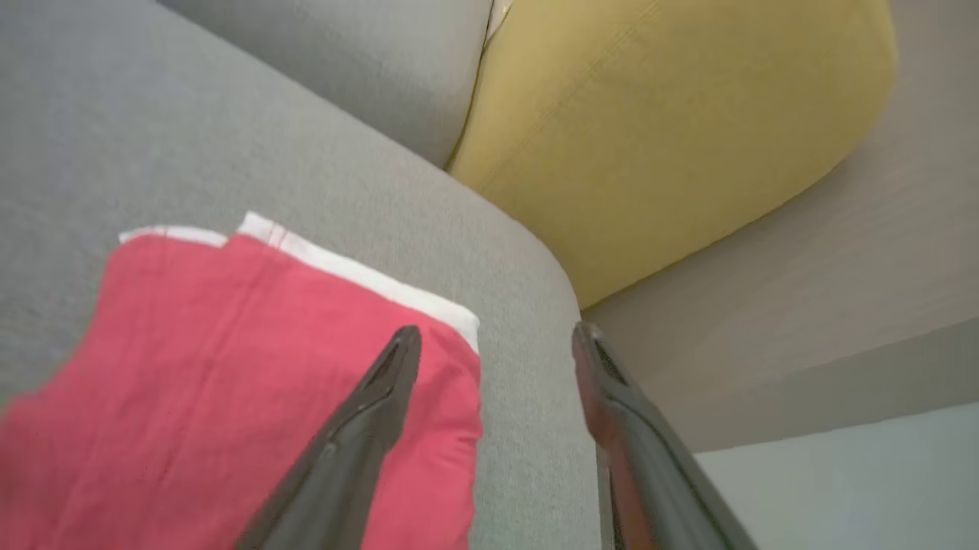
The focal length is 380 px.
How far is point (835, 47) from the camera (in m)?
0.298
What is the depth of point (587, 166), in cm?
38.6
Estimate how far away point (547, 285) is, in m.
0.379
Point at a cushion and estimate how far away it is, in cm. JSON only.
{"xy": [650, 114], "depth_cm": 33.9}
